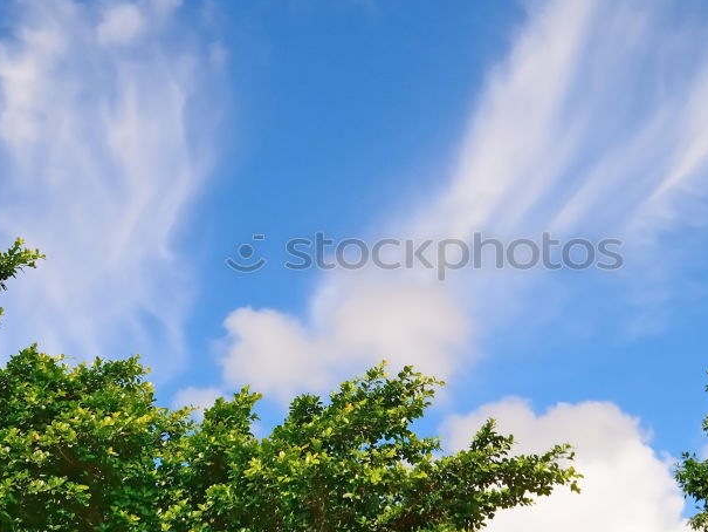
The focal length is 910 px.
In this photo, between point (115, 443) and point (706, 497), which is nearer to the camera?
point (115, 443)

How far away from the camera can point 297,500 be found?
58.7 ft

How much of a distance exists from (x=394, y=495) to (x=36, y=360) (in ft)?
26.8

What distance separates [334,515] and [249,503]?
65.6 inches

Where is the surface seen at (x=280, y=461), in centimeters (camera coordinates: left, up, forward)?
(140, -373, 1762)

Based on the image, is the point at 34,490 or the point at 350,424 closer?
the point at 34,490

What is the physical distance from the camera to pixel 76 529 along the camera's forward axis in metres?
18.7

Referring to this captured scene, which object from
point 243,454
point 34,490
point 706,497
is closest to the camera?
point 34,490

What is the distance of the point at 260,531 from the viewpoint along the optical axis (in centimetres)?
1813

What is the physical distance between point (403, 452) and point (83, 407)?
686 centimetres

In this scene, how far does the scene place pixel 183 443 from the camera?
20.1 meters

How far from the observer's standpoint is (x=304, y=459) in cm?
1752

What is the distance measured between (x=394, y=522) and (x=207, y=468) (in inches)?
166

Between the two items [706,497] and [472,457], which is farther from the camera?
[706,497]

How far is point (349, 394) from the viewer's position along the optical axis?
67.0ft

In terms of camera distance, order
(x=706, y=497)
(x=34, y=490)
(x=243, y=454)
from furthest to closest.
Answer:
1. (x=706, y=497)
2. (x=243, y=454)
3. (x=34, y=490)

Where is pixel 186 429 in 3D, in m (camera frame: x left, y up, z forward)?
(3.91, -3.84, 21.80)

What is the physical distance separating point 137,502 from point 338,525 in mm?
4336

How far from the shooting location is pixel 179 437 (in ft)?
70.4

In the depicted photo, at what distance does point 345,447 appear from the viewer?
64.3 feet

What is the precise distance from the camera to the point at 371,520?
19195 mm

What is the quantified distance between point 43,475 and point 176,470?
12.0ft

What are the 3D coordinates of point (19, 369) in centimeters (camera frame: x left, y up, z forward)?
(701, -218, 1976)
